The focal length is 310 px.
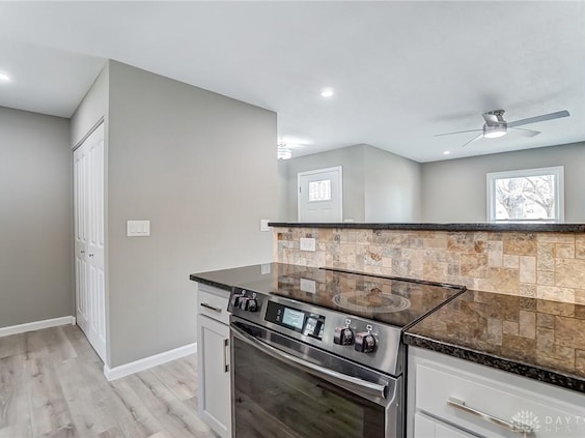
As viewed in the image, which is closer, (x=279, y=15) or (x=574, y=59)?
(x=279, y=15)

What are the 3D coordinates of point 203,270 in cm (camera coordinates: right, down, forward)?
(-81, 47, 286)

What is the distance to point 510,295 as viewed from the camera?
1.17m

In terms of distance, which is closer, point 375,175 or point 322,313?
point 322,313

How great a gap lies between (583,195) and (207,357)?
632 cm

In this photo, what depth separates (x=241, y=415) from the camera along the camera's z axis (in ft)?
4.44

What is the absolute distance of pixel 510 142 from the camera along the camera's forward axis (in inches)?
197

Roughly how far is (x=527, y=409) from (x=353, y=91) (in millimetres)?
2884

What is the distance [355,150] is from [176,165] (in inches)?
129

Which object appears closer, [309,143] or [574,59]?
[574,59]

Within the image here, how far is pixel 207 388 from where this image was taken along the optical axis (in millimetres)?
1608

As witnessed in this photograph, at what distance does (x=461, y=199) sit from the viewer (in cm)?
637

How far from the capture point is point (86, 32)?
6.58ft

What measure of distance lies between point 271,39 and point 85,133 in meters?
2.02

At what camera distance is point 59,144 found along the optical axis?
11.6 feet

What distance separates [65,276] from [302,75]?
3.39 m

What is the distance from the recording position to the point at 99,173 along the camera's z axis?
2587mm

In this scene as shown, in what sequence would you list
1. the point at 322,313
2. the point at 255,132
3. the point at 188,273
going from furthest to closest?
1. the point at 255,132
2. the point at 188,273
3. the point at 322,313

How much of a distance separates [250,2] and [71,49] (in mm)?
1393

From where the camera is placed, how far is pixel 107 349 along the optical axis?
2357 millimetres

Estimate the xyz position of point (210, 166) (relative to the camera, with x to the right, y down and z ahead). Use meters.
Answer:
(-0.77, -0.50, 2.93)

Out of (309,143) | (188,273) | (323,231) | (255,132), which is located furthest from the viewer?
(309,143)

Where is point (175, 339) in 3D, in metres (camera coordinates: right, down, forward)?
(-1.01, 1.04, 2.69)
